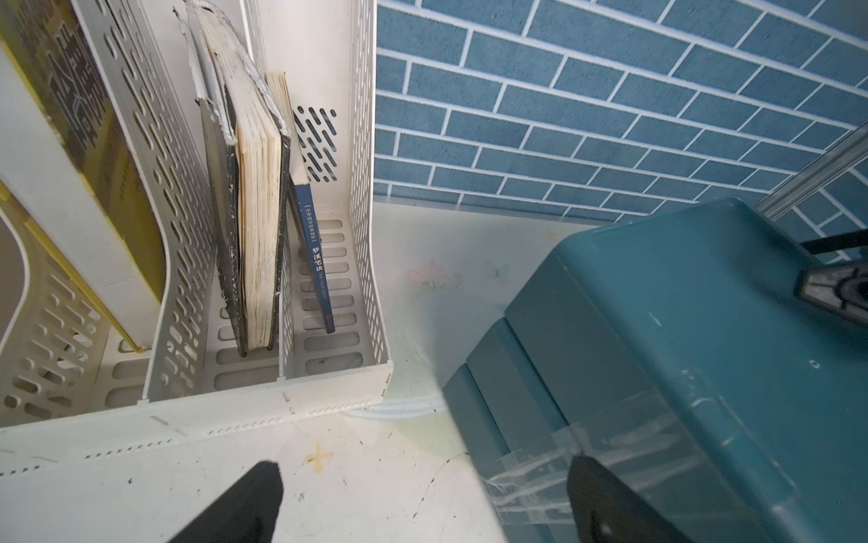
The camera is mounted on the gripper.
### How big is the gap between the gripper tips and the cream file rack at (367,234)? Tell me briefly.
The separation between the fingertips and the cream file rack at (367,234) measures 236 mm.

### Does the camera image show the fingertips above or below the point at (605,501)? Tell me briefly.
The fingertips appear above the point at (605,501) in the camera image.

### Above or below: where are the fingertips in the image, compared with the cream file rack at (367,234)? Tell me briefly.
In the image, the fingertips are below the cream file rack at (367,234).

